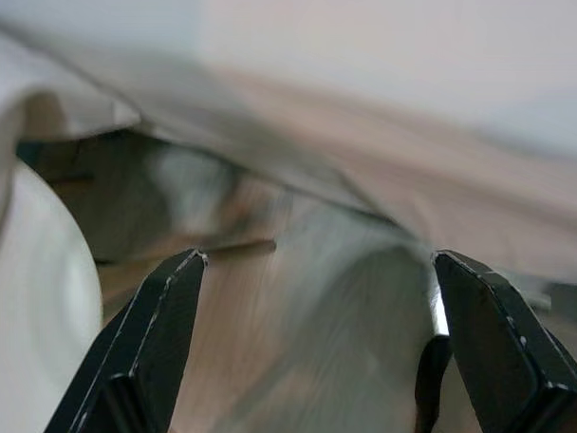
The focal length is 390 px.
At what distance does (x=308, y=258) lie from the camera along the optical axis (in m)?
0.581

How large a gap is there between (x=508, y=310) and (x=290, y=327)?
51.7cm

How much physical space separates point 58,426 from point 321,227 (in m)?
0.528

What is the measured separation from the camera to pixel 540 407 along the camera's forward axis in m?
0.067

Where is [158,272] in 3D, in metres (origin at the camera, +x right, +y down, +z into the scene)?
(-0.030, 0.013, 0.089)

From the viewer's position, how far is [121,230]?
0.775 metres

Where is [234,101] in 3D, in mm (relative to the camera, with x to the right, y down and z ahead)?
(-28, -60, 201)

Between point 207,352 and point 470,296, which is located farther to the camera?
point 207,352

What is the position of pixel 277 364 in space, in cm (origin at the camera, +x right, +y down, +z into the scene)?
(-1.5, 21.6, 56.6)

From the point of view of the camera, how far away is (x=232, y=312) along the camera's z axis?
23.46 inches

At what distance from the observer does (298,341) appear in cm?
56.4

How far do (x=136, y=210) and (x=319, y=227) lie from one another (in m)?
0.408

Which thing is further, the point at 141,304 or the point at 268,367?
the point at 268,367

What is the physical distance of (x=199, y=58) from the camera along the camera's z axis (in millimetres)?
177

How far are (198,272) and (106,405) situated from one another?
0.044 metres

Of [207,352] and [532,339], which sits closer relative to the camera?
[532,339]

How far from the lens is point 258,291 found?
0.591 metres

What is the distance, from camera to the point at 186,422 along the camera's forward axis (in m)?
0.585

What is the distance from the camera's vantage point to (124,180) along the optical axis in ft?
2.641

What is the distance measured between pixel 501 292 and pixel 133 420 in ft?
0.252
